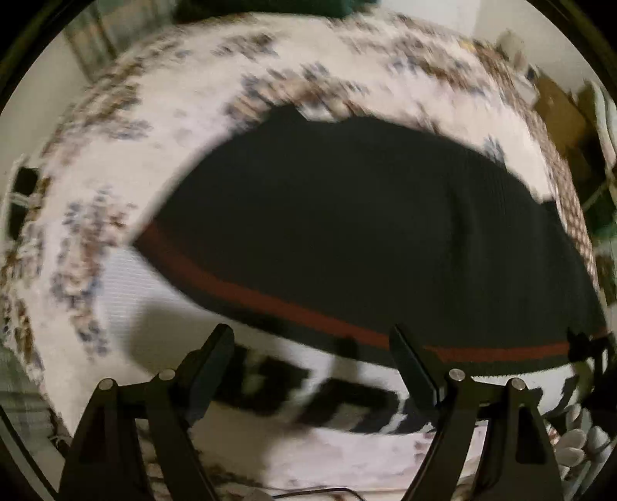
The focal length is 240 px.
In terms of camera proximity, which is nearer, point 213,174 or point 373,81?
point 213,174

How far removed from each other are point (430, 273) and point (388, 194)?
0.087 m

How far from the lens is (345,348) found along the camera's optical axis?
174mm

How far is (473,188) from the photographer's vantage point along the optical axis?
0.215 metres

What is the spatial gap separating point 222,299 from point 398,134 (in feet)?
0.880

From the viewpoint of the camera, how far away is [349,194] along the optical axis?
217 millimetres

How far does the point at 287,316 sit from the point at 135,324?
0.523ft

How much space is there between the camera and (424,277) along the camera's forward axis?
7.50 inches

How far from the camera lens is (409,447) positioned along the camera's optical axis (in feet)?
0.473

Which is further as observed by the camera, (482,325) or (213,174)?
(213,174)

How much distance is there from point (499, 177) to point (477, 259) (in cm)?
14.0

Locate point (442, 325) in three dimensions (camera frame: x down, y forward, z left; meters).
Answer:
(0.057, 0.174, -0.114)

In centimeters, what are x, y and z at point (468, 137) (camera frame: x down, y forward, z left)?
(-18.7, 26.3, -24.3)

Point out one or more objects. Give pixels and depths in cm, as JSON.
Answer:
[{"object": "floral blanket", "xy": [154, 127], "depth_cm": 27.5}]

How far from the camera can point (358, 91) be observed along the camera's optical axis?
0.948ft

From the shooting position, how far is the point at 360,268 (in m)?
0.195

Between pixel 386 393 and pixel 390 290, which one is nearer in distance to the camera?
pixel 386 393

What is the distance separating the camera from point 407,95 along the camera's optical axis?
0.960ft
